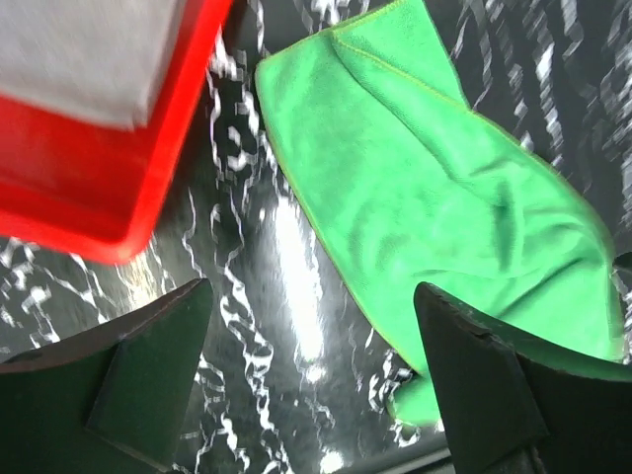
(1) What's the range from the camera to the spot at pixel (297, 141)?
a. 32.6 cm
b. 134.9 cm
c. 66.3 cm
Solution: a
(2) How much more remote from the camera is the spot at pixel (532, 107) than the spot at pixel (32, 135)?
a. 6.0 cm
b. 11.5 cm
c. 3.2 cm
Solution: b
(3) Can you tell how far the spot at pixel (507, 299) is from the camera?
a. 155.3 cm
b. 78.5 cm
c. 307.2 cm
d. 39.7 cm
Solution: d
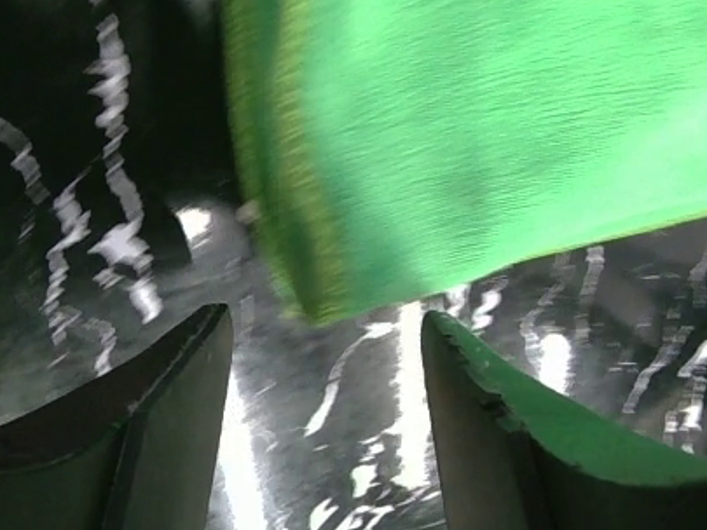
(4) What's the range from the camera to the spot at pixel (56, 335)?
a. 15.5 cm
b. 24.1 cm
Solution: a
(5) How much more remote from the camera is the spot at pixel (519, 6) than the spot at pixel (138, 511)?
a. 1.7 cm
b. 5.3 cm
c. 2.9 cm
d. 9.4 cm
Solution: b
(6) Can you tell how far the spot at pixel (686, 330) is from the camera?
a. 18.1 cm
b. 7.8 cm
c. 11.9 cm
d. 27.5 cm
Solution: d
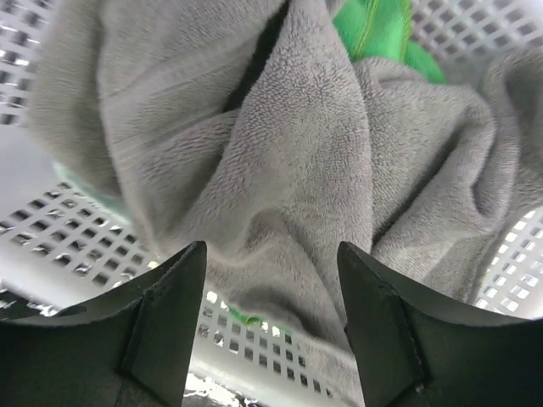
(7) What's the range from the camera to the spot at pixel (307, 63)?
a. 26.2 cm
b. 14.6 cm
Solution: b
(8) How much more remote from the camera is the spot at pixel (121, 291) than the spot at pixel (122, 320)?
Solution: 2.1 cm
(9) Can you tell how far the spot at pixel (137, 69) is from the camera?
a. 21.5 cm
b. 14.6 cm
c. 46.7 cm
d. 31.7 cm
Solution: b
